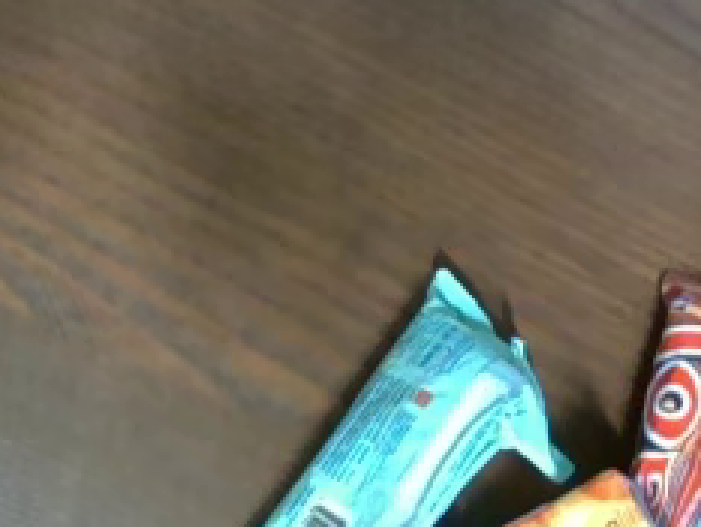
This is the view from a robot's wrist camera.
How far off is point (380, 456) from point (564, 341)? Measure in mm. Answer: About 99 millimeters apart.
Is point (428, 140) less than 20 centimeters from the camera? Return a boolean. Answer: false
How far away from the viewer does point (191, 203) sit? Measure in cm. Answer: 34.9 centimeters or so.
